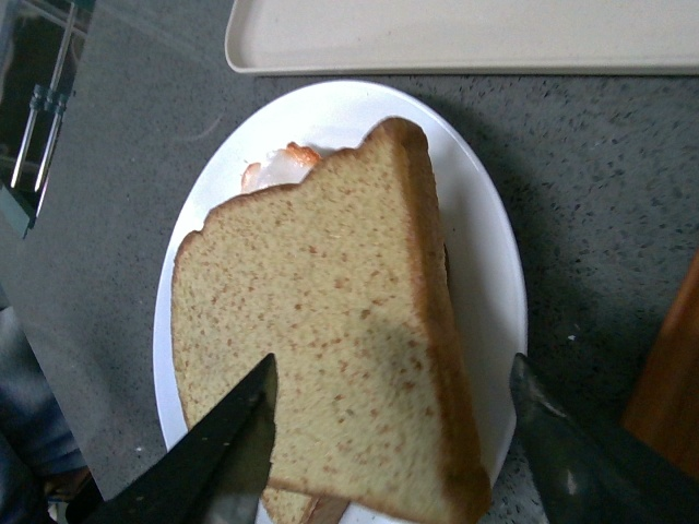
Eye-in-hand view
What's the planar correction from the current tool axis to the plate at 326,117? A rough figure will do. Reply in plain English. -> To center the plate at 326,117 on the tool axis, the gripper moves 2 cm left and 3 cm up.
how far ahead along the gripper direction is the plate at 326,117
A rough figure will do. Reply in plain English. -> The fingertips would draw level with the plate at 326,117 after a forward move of 13 cm.
